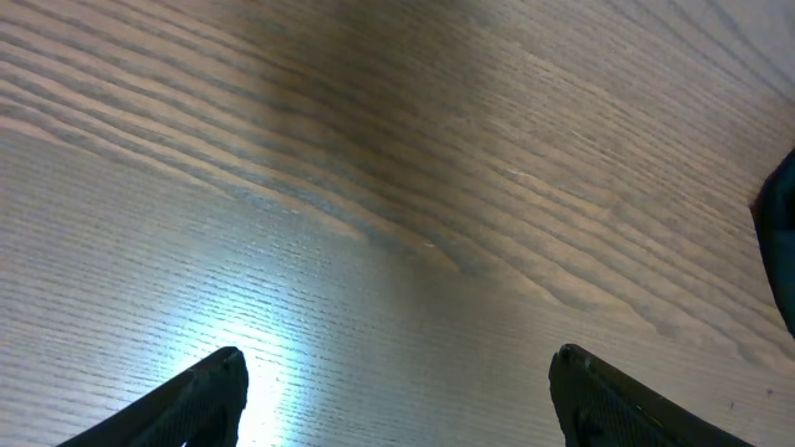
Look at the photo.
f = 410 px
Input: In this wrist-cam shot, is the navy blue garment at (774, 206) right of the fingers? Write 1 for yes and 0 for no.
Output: 1
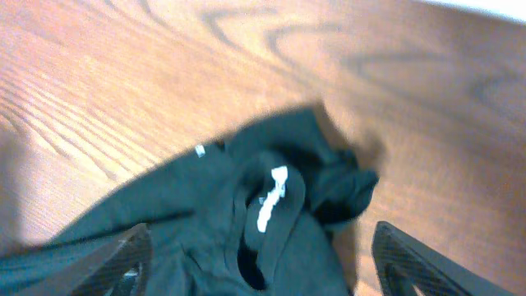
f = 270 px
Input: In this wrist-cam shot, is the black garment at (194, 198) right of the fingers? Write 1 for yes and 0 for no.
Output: 0
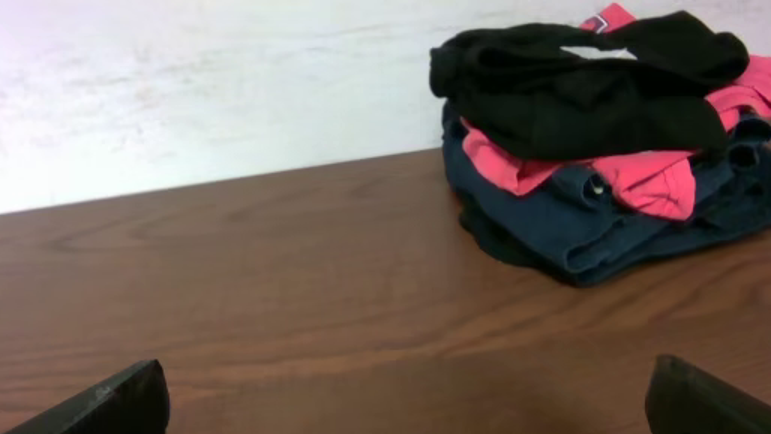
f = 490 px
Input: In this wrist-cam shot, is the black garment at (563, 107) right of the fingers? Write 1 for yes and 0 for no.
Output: 1
